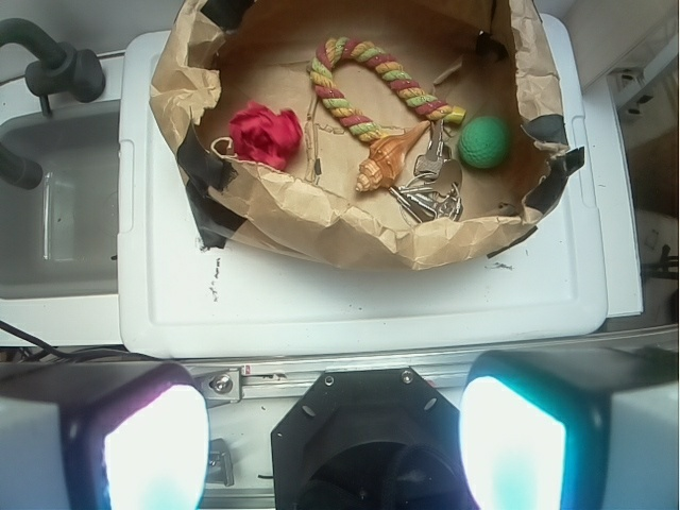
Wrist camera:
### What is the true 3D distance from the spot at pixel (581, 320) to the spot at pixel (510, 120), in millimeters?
The segment joining the spot at pixel (581, 320) and the spot at pixel (510, 120) has a length of 182 mm.

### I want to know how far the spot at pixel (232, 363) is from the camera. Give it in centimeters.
Relative to the camera, the spot at pixel (232, 363) sits at a depth of 30.0 cm.

